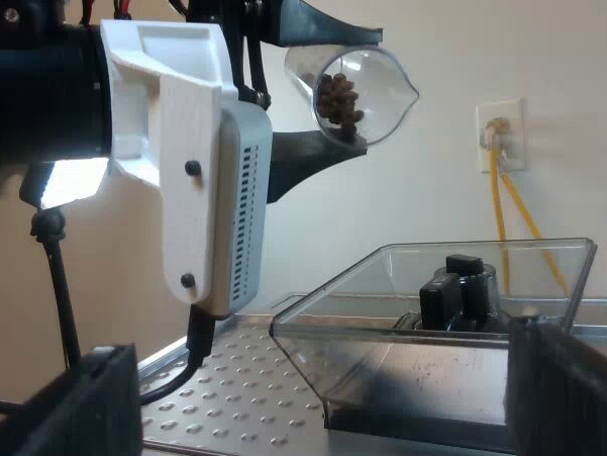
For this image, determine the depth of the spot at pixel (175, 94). 22.5 centimetres
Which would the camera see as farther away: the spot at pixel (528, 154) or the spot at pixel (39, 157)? the spot at pixel (528, 154)
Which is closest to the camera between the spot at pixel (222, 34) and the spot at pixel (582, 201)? the spot at pixel (222, 34)
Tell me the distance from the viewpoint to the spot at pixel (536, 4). 101.5 centimetres
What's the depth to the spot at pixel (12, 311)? 186.6 centimetres
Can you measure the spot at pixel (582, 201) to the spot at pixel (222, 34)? 91.0 centimetres
